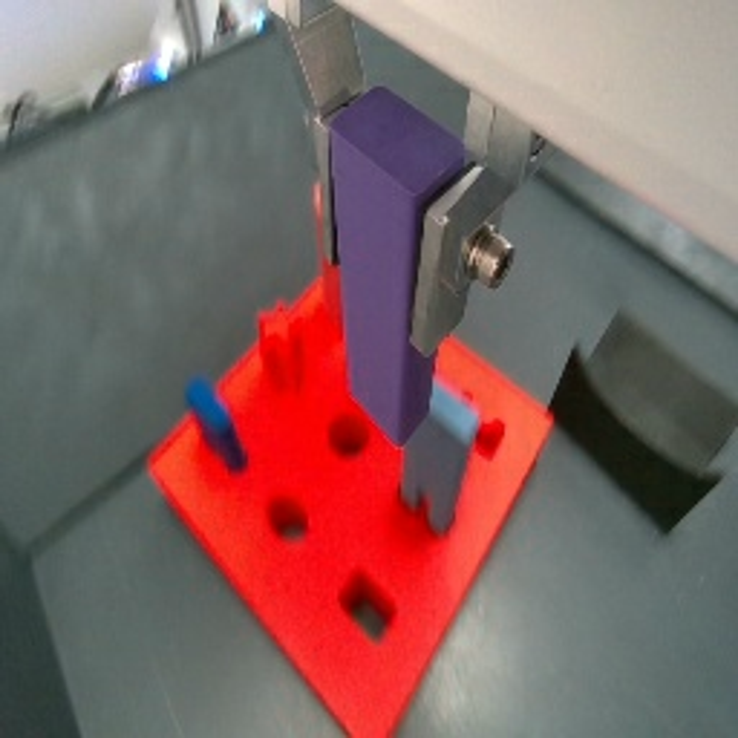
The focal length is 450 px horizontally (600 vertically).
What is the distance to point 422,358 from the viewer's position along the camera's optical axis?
168 mm

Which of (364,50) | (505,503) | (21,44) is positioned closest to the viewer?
(505,503)

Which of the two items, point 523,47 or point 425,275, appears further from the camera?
point 425,275

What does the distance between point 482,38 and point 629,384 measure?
43.2 cm

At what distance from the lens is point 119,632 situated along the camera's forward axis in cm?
34.1

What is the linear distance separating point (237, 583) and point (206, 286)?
0.701 ft

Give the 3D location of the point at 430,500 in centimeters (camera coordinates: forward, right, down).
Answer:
(30.3, 4.7, 6.4)

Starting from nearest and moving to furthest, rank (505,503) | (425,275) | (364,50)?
(425,275), (505,503), (364,50)

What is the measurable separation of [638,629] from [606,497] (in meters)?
0.082

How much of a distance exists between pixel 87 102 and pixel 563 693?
819 millimetres

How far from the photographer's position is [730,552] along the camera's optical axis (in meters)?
0.361

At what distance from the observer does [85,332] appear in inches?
14.93

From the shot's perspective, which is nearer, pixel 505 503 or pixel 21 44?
pixel 505 503

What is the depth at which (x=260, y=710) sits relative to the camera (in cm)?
31.5

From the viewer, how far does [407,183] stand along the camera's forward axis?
11.3cm

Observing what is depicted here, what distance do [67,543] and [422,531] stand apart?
0.294 metres

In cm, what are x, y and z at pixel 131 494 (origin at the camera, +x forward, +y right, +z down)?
(39.3, -20.1, 8.0)

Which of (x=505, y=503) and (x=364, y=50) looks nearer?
(x=505, y=503)

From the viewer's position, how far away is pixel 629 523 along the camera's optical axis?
37.4 centimetres

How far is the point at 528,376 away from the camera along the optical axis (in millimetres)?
445

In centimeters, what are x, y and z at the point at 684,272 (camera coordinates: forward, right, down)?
(49.4, 35.9, -8.3)

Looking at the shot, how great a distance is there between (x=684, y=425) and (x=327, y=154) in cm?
41.3

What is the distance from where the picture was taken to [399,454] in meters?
0.351
